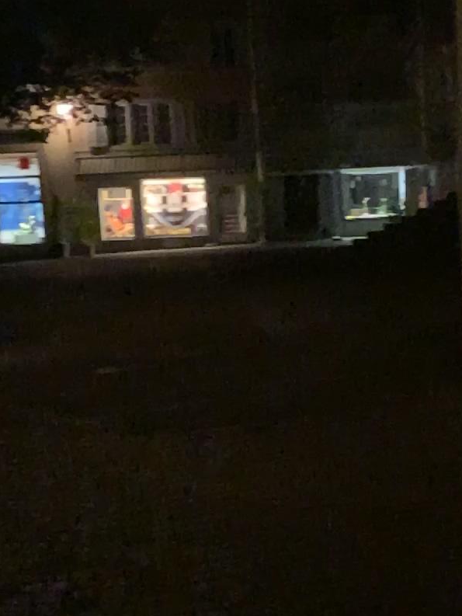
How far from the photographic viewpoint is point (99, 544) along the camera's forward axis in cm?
457

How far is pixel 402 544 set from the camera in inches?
170

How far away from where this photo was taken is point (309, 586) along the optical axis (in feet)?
13.2

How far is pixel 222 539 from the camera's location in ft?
14.9
